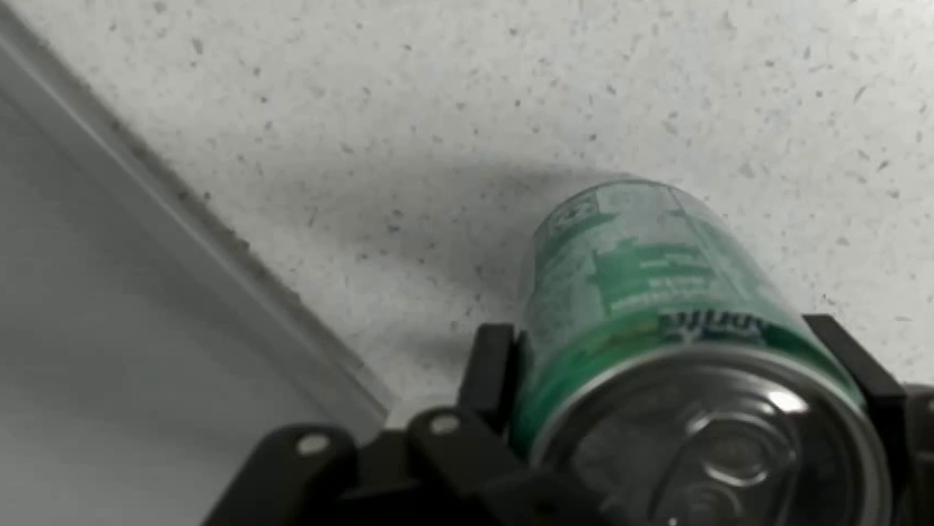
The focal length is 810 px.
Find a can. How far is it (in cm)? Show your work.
Location: (691, 400)
Endpoints: (523, 360), (838, 362)
Size in the image = sqrt((838 - 523)^2 + (362 - 360)^2) = 315 px
Physical size: about 5.1 cm
Depth = focal length * physical size / size in the image = 810 * 5.1 / 315 = 13.1 cm
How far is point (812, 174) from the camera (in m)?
0.203
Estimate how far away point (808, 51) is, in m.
0.193
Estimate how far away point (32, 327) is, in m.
0.226
